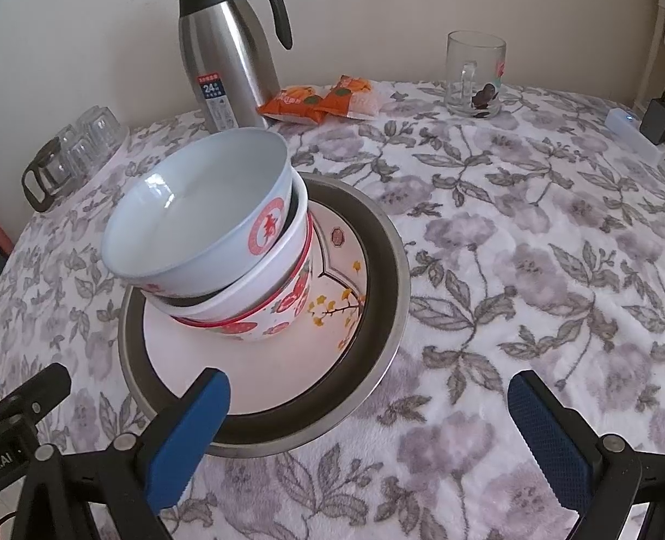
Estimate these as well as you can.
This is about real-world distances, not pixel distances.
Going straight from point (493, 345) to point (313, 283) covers 14.6 centimetres.
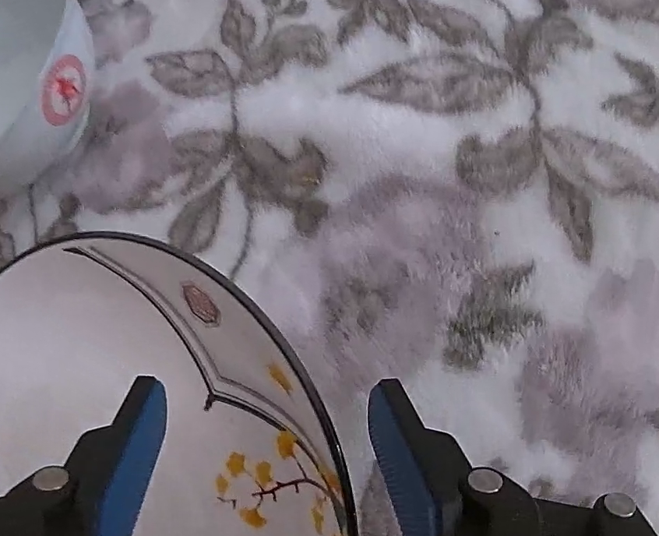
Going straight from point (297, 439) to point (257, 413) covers 1.6 centimetres.
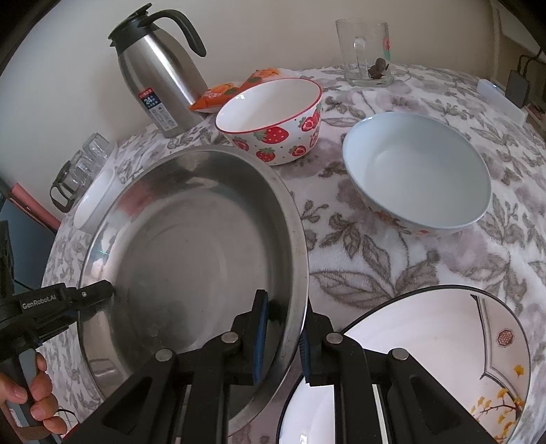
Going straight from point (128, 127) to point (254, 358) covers 70.3 centimetres.
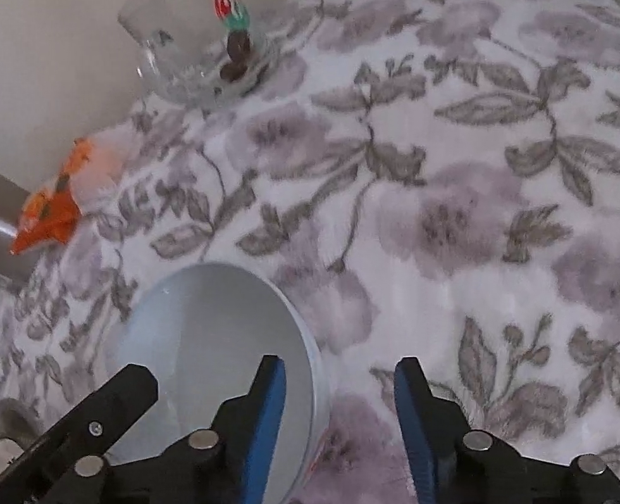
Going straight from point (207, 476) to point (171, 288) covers 11.3 centimetres.
